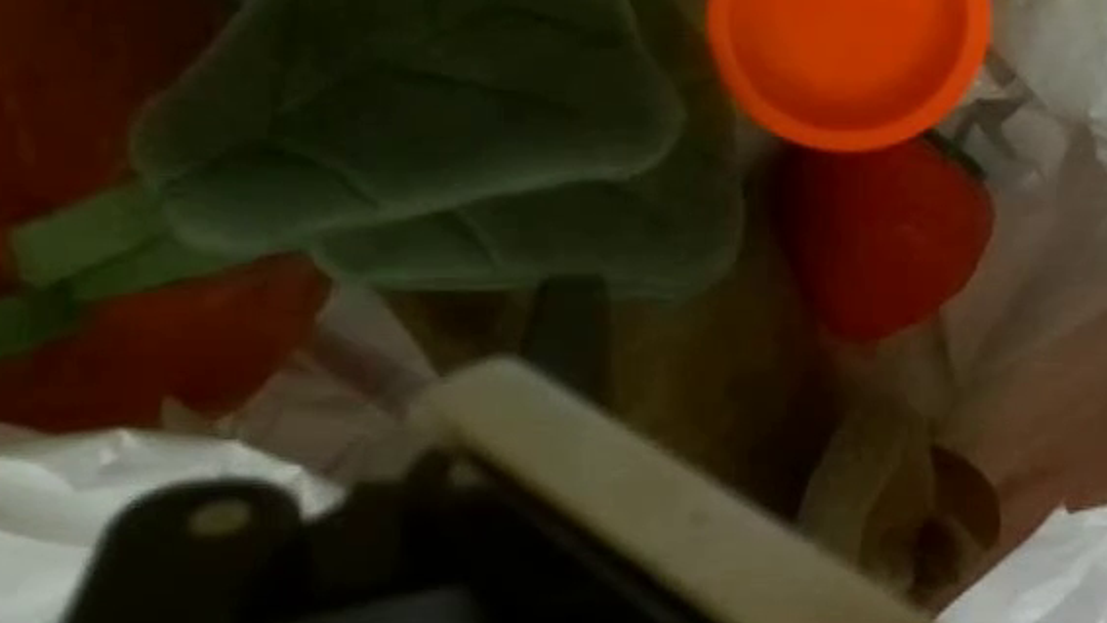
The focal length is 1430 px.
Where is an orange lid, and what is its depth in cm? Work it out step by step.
Pixel: (846, 10)
Edge pixels: (707, 13), (990, 13)
Apparent size = 990 - 707 = 283 px
Real size ~ 5.0 cm
Distance from the camera = focal length * real size / apparent size = 1430 * 5.0 / 283 = 25.3 cm
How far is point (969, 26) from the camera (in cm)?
25.3
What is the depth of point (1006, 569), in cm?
22.9
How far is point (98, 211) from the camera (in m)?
0.217
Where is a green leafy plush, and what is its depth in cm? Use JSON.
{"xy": [430, 79], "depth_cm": 21.3}
